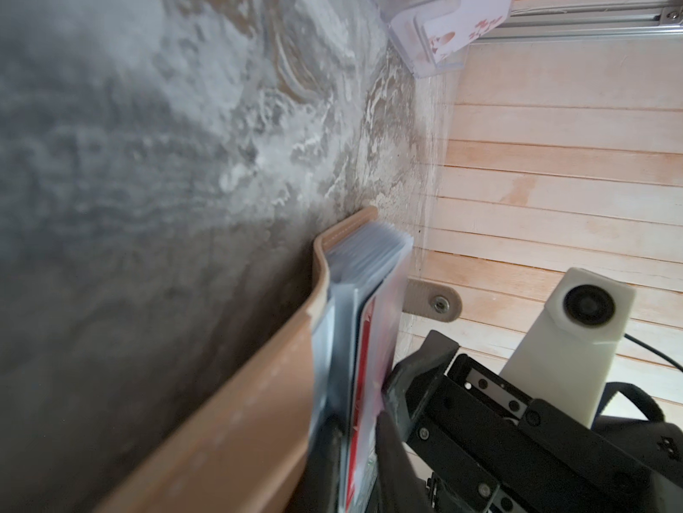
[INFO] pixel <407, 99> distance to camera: 7.4 in
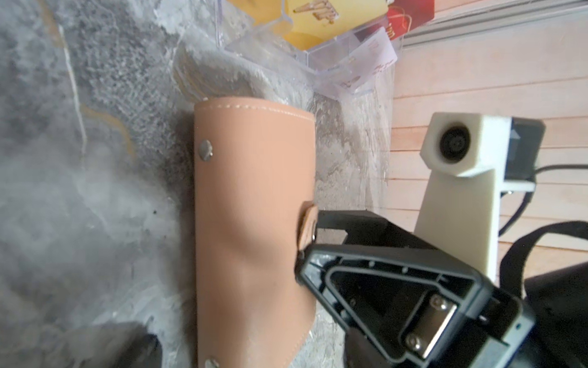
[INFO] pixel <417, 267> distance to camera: 5.5 in
